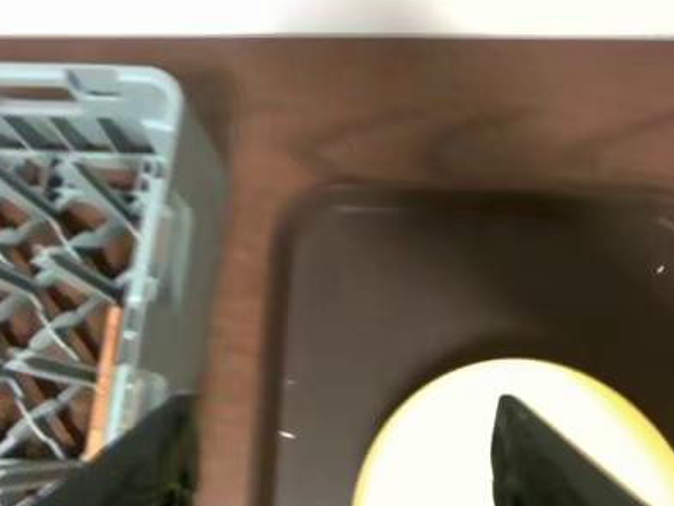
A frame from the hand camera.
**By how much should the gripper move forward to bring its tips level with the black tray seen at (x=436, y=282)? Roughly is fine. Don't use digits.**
twenty-five centimetres

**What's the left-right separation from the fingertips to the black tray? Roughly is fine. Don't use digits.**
right: six centimetres

